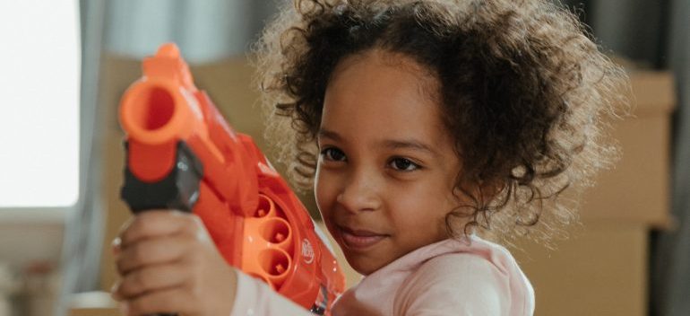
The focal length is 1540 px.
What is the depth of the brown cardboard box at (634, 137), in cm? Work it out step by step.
Edges: (633, 71), (624, 222)
Physical size ≈ 19.2 cm
Size in the image = √((633 - 624)² + (222 - 71)²) = 151 px
Depth = focal length · physical size / size in the image = 1540 · 19.2 / 151 = 195.8 cm
